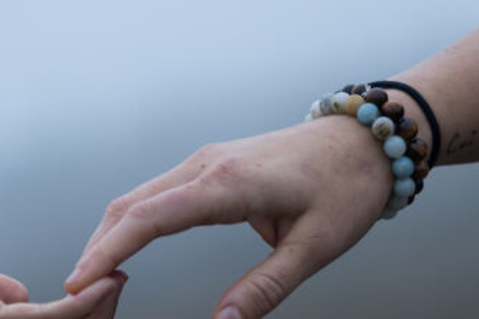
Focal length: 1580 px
[INFO] the beaded bracelet at 387,136 depth (from camera): 800 millimeters
[INFO] depth reading for the black bracelet at 425,113: 809 millimeters
[INFO] measured depth of the spot at pixel 347,133: 804 millimeters
[INFO] Distance (the beaded bracelet at 387,136, the black bracelet at 425,113): 26 millimeters
[INFO] the spot at pixel 205,187 observed depth: 777 millimeters
